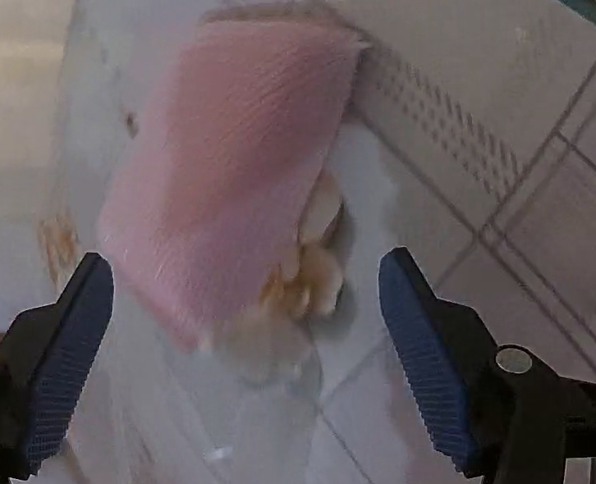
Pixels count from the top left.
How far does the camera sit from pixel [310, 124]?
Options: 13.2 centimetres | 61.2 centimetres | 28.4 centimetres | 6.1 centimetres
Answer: 13.2 centimetres
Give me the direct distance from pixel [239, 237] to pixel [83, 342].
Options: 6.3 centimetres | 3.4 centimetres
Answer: 6.3 centimetres
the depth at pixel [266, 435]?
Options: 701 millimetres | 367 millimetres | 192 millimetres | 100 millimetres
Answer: 192 millimetres
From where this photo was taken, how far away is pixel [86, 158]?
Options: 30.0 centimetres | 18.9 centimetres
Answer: 30.0 centimetres
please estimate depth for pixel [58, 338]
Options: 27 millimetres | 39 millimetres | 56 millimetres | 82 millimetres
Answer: 82 millimetres
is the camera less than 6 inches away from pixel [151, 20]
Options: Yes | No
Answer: No
